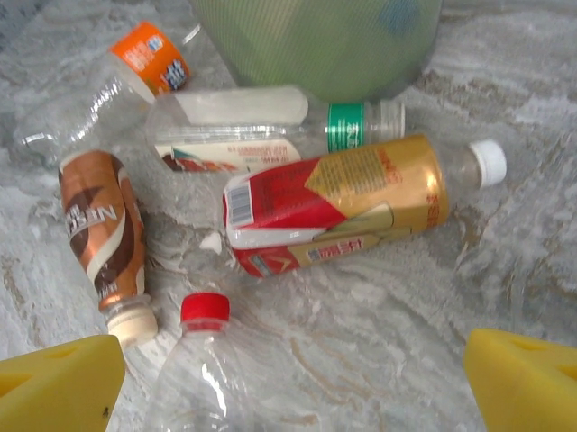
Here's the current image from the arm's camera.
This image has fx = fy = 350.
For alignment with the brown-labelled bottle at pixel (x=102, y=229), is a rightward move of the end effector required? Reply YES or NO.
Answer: NO.
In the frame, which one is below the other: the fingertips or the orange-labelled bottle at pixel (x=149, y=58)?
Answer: The fingertips.
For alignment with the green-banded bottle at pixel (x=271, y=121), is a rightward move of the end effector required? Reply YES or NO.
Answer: NO.
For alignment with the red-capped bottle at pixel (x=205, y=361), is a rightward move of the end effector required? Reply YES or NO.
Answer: NO.
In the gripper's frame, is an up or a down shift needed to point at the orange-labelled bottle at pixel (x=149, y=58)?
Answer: Up.
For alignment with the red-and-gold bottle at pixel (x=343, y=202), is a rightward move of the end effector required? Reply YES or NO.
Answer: YES.
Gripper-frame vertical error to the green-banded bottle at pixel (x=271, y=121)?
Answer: Up 2.2 cm.
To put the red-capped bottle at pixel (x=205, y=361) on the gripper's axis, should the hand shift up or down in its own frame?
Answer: Down.
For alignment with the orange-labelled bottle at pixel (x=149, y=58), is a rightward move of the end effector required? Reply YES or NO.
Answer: NO.
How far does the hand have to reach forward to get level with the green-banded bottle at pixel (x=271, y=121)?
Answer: 20.9 cm.
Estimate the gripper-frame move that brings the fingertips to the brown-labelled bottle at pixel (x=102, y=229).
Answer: Left 14.1 cm, down 5.0 cm, forward 16.5 cm.
